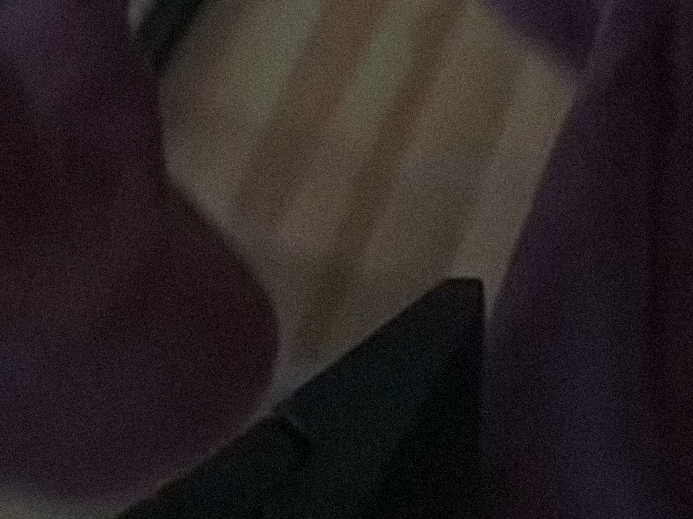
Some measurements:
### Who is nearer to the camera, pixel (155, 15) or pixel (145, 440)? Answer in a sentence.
The nearer one is pixel (145, 440).

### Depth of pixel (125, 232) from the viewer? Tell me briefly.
Somewhere near 16.8 in.

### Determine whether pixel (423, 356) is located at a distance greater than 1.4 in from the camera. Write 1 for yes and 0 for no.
1

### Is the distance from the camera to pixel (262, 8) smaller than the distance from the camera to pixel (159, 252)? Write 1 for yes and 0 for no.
0

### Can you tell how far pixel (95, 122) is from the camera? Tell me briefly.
Around 16.7 in.

